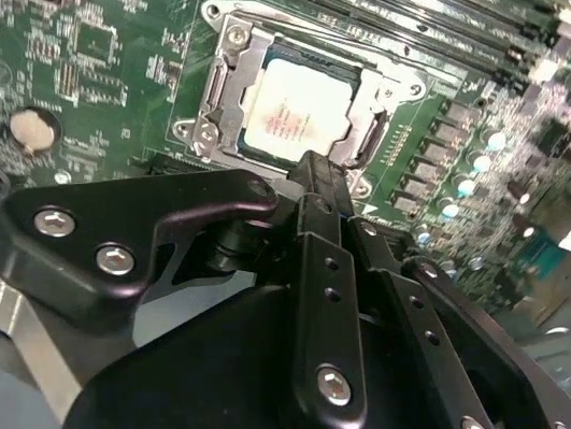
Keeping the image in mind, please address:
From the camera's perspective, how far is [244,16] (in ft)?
0.570

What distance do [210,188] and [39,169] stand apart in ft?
0.529

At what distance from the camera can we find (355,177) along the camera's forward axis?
0.213m

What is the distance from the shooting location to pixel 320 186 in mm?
144

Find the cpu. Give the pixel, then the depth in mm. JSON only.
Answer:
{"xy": [294, 117], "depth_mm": 192}

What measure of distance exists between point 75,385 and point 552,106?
0.219m

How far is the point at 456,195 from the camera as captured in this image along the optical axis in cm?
22.2

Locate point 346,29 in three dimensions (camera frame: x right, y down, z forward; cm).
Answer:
(2.6, -7.9, 17.7)

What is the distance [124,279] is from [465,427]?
0.192 ft

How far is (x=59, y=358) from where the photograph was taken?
64 mm

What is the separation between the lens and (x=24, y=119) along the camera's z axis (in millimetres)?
197

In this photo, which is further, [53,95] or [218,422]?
[53,95]

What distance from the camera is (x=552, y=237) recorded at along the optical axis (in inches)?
8.24

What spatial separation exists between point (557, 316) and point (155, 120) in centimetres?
23.0

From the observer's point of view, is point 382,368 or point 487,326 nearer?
point 382,368

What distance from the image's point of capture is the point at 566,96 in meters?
0.193

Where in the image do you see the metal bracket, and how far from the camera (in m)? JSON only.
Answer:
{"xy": [229, 46], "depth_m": 0.178}

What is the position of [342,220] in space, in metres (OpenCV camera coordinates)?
(0.018, 0.002, 0.132)

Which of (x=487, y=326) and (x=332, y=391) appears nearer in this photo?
(x=332, y=391)
